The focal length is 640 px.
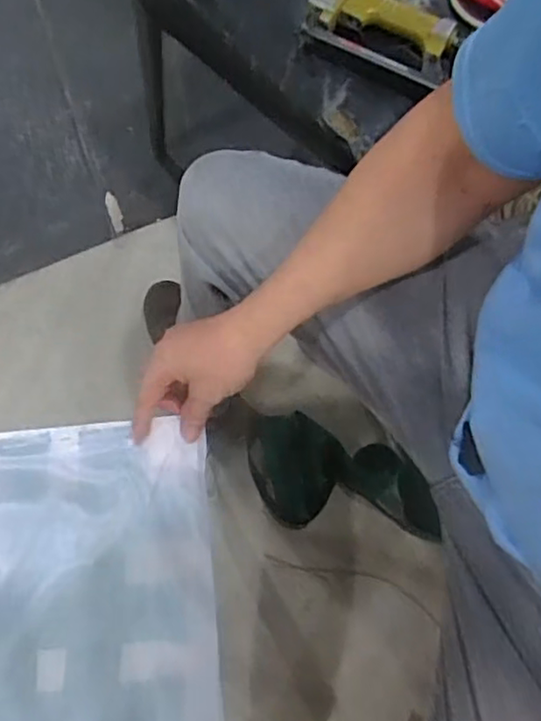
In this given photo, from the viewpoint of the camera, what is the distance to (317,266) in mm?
488

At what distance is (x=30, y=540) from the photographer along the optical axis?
59.5 cm

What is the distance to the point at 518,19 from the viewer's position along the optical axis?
0.347 m

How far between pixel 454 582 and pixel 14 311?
85.1 centimetres

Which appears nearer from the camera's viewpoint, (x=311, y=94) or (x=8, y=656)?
(x=8, y=656)

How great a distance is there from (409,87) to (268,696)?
2.664ft

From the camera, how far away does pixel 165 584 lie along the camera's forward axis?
58.6 centimetres

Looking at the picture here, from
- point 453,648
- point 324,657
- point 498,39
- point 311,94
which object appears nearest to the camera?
point 498,39

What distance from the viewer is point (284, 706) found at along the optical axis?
0.924 m

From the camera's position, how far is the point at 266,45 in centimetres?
72.4

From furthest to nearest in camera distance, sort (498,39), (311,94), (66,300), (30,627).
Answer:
(66,300)
(311,94)
(30,627)
(498,39)

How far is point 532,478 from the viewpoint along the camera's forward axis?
0.383 m

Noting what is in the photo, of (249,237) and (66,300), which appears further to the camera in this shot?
(66,300)

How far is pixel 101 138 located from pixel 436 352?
93.5 cm

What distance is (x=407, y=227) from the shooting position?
0.468 metres

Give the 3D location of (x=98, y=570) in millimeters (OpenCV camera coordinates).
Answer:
(-154, 185, 591)

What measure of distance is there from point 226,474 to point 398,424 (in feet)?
1.600

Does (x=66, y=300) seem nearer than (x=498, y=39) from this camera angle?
No

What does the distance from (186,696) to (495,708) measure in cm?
24.3

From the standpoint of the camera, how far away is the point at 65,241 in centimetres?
117.9

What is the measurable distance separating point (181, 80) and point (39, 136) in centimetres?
29.8

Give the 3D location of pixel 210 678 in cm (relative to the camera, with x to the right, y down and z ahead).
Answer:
(-5.0, 26.2, 56.0)

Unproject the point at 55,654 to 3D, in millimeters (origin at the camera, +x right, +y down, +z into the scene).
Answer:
(-182, 246, 565)
